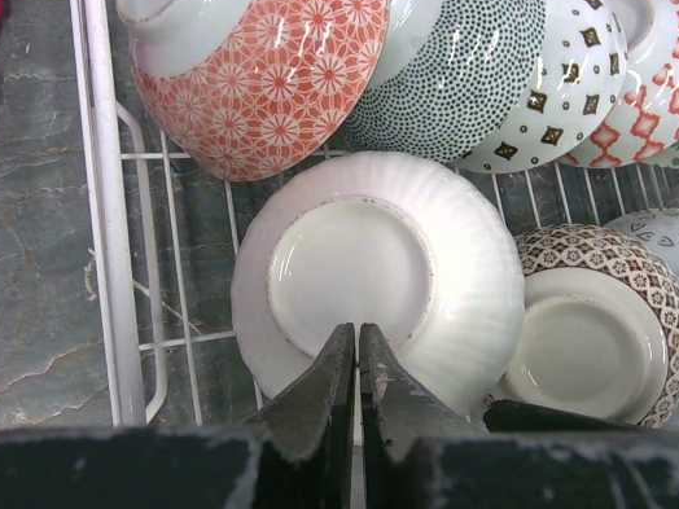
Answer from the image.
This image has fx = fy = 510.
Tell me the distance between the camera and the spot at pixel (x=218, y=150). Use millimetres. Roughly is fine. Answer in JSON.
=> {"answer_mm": 195}
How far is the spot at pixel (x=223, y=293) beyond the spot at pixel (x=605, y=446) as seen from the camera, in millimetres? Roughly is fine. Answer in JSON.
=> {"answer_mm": 237}
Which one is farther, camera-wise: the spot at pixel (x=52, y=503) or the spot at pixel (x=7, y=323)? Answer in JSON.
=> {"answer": "spot at pixel (x=7, y=323)"}
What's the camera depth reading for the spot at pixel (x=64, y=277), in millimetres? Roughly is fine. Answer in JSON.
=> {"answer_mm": 244}
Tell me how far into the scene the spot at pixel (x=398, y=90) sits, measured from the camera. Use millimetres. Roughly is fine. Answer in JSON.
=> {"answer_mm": 202}
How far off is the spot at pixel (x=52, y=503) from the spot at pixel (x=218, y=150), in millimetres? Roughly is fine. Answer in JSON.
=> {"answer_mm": 174}
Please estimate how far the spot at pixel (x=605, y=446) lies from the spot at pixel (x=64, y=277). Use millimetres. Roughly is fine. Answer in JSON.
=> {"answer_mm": 258}
